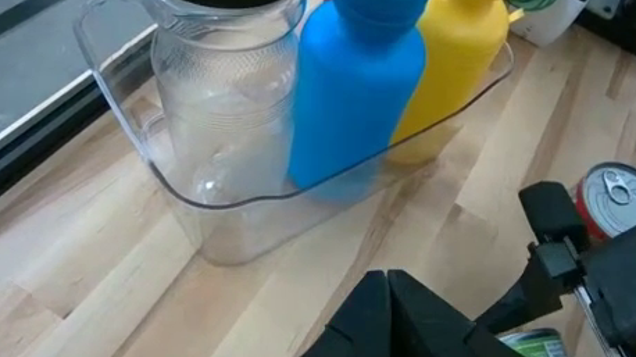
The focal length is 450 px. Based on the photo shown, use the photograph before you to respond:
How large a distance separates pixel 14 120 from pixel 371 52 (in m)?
1.384

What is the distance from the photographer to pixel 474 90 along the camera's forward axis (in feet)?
1.028

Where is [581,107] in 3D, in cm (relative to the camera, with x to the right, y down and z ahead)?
(27.3, -7.4, 45.2)

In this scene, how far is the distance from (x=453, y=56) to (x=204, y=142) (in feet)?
0.513

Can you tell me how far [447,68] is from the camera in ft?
0.925

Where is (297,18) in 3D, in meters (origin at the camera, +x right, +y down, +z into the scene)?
(-0.008, -0.069, 0.200)

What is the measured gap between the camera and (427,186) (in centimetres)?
37.1

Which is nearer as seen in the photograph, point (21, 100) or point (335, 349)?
point (335, 349)

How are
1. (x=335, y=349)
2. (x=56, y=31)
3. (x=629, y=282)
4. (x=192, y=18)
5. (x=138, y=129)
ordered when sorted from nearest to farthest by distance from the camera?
(x=335, y=349) < (x=192, y=18) < (x=629, y=282) < (x=138, y=129) < (x=56, y=31)

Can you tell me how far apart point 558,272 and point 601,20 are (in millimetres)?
415

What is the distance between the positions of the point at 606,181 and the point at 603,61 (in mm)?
210

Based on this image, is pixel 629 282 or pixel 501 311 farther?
pixel 501 311

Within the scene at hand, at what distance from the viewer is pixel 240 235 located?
0.298 meters

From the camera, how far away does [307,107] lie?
0.892 feet

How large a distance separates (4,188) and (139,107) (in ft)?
0.359

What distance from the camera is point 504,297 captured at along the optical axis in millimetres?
263

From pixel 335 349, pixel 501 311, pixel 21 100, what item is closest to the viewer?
pixel 335 349

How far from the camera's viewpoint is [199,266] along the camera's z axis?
1.016 ft

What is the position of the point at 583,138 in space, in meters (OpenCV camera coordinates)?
(0.263, -0.040, 0.429)

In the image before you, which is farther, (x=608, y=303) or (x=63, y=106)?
(x=63, y=106)

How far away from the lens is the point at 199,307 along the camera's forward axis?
0.966 ft

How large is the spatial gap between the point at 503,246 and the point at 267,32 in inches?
10.30

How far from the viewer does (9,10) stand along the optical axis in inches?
59.78
